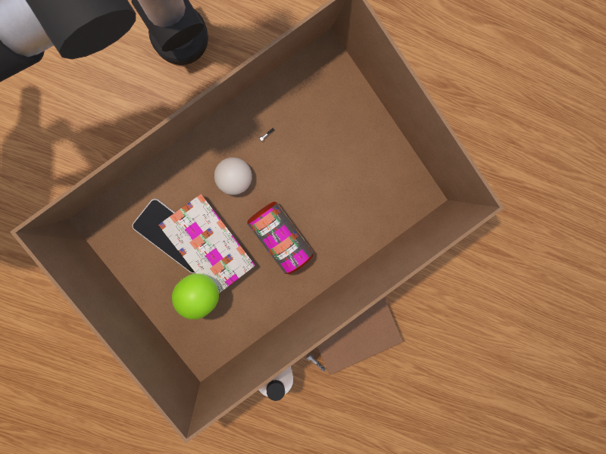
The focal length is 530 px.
please estimate depth for the ball at (232, 175)
I need it in cm. Just the number.
90.9

What depth does the camera see the box at (207, 243) at? I need it in cm. Just the number.
93.4

How much distance lies between the can at (280, 237) and the ball at (232, 175), point to point? I need it in cm. Just the number.
13.6

Guess how far point (308, 172) is from the lens. I need it in cm. Just the number.
98.8

distance the box at (207, 243) and point (420, 174)
I need it in cm. Just the number.
42.0

How far is point (248, 342) away from point (575, 194)? I need it in cm. Just the number.
70.5

i need the depth for the can at (280, 237)
I need it in cm. Just the number.
92.9

